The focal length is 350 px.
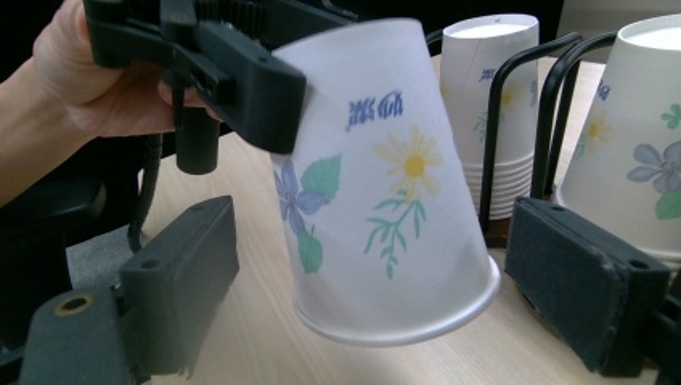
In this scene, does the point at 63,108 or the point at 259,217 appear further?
the point at 259,217

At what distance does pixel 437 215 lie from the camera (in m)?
0.082

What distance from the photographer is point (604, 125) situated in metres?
0.143

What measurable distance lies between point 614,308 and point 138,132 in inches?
9.42

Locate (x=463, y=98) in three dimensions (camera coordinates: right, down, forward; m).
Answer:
(0.075, -0.057, 0.212)

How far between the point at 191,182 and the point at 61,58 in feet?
0.813

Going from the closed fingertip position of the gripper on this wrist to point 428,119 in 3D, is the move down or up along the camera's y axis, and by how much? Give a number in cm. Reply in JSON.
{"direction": "up", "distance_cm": 2.3}

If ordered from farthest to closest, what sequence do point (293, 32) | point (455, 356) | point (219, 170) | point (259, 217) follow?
point (219, 170), point (259, 217), point (455, 356), point (293, 32)

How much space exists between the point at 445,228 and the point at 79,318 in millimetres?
79

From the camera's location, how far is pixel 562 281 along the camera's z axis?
90 mm

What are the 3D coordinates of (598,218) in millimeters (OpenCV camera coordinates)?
(116, 12, 155)

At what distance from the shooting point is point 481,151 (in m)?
0.221

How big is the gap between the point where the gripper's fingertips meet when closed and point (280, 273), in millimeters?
168

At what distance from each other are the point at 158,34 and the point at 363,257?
75 mm

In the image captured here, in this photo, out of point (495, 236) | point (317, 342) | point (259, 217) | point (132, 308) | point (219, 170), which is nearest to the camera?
point (132, 308)

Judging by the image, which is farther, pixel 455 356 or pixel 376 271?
pixel 455 356

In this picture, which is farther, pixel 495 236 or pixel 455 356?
pixel 495 236

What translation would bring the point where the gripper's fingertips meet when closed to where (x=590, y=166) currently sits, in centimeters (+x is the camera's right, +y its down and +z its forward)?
(10.1, -1.8, 4.0)

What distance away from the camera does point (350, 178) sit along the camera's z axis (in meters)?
0.078

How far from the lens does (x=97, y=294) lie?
7.4 cm

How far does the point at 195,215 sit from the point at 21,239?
0.318 meters

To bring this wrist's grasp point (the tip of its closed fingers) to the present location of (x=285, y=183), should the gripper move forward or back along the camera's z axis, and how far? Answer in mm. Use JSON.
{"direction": "back", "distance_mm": 22}

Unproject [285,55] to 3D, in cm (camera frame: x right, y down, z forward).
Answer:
(-1.2, -2.9, 7.5)

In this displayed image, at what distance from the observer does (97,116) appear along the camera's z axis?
0.209m

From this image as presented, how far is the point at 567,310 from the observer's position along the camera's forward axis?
0.089 m

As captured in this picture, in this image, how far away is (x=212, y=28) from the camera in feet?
0.259

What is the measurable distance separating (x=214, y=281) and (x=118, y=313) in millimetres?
26
